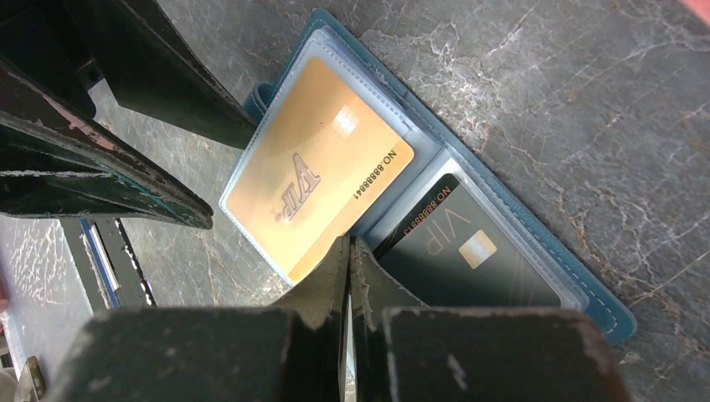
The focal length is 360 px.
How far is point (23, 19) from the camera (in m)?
0.127
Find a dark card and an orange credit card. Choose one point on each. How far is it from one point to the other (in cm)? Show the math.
Dark card: pixel (452, 257), depth ≈ 12.2 cm
Orange credit card: pixel (329, 157), depth ≈ 14.0 cm
Gap across the image ≈ 5.6 cm
Depth gap = 14.0 − 12.2 = 1.8 cm
Distance = √(gap across the image² + depth gap²) = √(5.6² + 1.8²) = 5.9 cm
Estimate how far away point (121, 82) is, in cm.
15.3
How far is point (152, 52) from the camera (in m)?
0.135
